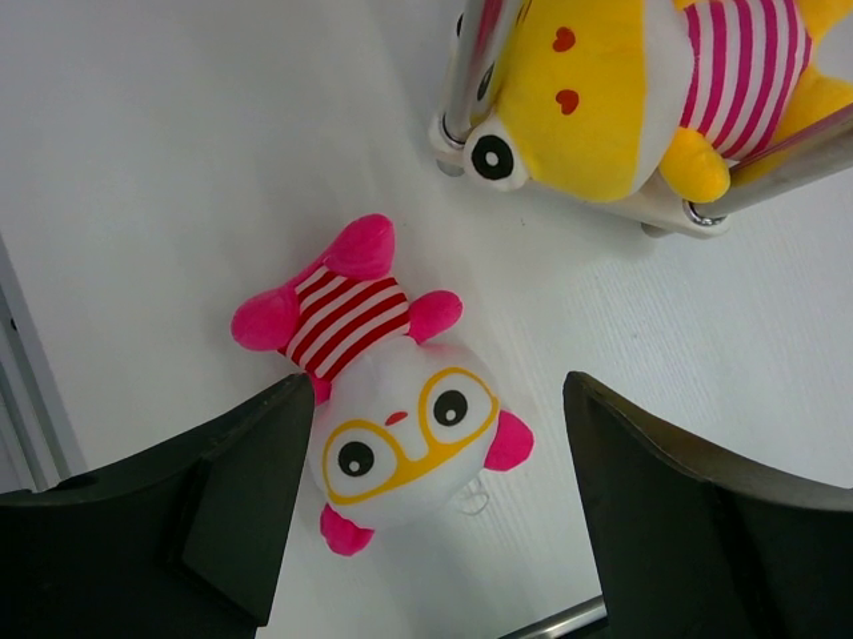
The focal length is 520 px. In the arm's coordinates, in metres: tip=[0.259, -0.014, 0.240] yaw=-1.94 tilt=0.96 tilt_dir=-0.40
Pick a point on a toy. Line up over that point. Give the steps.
Toy: at (409, 420)
Going straight down, the gripper lands at: (430, 376)
Error right in the picture ≈ -0.011 m
Error up in the picture ≈ -0.024 m
Picture right, in the arm's axes = (cos(yaw), sin(yaw)) = (cos(-1.94), sin(-1.94)) = (-0.361, -0.933)
Picture up, in the arm's axes = (-sin(yaw), cos(yaw)) = (0.933, -0.361)
Move = error right × picture right + error up × picture up = -0.011 × (-0.361, -0.933) + (-0.024) × (0.933, -0.361) = (-0.018, 0.019) m
New position = tip + move = (0.259, -0.014) + (-0.018, 0.019) = (0.241, 0.005) m
Distance to move = √((-0.018)² + 0.019²) = 0.026 m
Lined up to begin with (within 0.02 m)? 0.026 ≥ 0.02, so no
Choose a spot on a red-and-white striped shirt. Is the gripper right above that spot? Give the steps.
Red-and-white striped shirt: at (751, 43)
Going straight down, the gripper lands at: (430, 376)
Error right in the picture ≈ 0.158 m
Error up in the picture ≈ 0.163 m
Picture right, in the arm's axes = (cos(yaw), sin(yaw)) = (cos(-1.94), sin(-1.94)) = (-0.361, -0.933)
Picture up, in the arm's axes = (-sin(yaw), cos(yaw)) = (0.933, -0.361)
Move = error right × picture right + error up × picture up = 0.158 × (-0.361, -0.933) + 0.163 × (0.933, -0.361) = (0.095, -0.206) m
New position = tip + move = (0.259, -0.014) + (0.095, -0.206) = (0.354, -0.220) m
Distance to move = √(0.095² + (-0.206)²) = 0.227 m
Lined up (within 0.02 m)? 0.227 ≥ 0.02, so no
